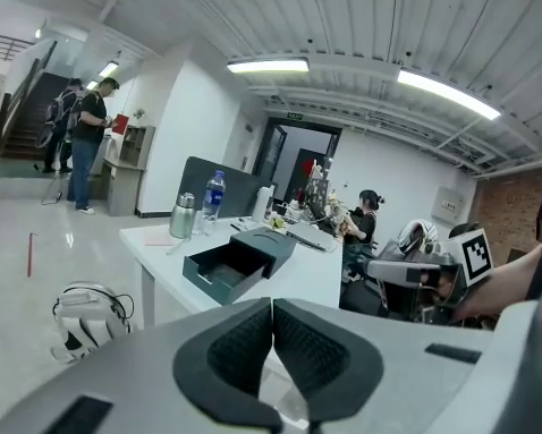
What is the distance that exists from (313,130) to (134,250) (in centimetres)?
451.4

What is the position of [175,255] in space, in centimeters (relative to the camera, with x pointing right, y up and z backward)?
(-24.9, -10.0, -40.6)

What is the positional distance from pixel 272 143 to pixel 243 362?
15.441 ft

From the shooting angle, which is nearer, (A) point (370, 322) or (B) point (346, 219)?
(A) point (370, 322)

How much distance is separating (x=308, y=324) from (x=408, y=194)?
4.301 meters

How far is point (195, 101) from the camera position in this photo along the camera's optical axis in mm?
2216

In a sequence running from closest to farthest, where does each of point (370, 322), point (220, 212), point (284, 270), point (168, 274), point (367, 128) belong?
point (370, 322)
point (168, 274)
point (284, 270)
point (220, 212)
point (367, 128)

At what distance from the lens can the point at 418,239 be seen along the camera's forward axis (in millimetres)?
1454

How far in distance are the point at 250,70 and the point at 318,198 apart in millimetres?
2066

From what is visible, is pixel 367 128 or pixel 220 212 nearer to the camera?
pixel 220 212

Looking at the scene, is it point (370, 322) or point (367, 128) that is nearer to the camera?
point (370, 322)

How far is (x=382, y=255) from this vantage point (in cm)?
175.5

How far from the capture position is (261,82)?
9.288ft

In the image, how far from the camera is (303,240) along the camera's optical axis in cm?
86.7

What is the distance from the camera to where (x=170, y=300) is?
3.229 ft

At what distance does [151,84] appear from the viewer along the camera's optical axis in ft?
6.599

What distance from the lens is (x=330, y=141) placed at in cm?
381.2

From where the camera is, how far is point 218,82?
2388 mm

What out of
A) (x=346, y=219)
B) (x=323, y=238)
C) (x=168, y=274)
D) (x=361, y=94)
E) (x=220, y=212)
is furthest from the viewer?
(x=361, y=94)

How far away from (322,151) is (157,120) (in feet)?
11.622

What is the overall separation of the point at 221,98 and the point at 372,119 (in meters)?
2.958

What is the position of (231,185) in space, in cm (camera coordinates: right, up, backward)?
(-17.8, 14.5, -76.2)

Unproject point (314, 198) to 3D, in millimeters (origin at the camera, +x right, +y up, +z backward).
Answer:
(390, 163, -1494)
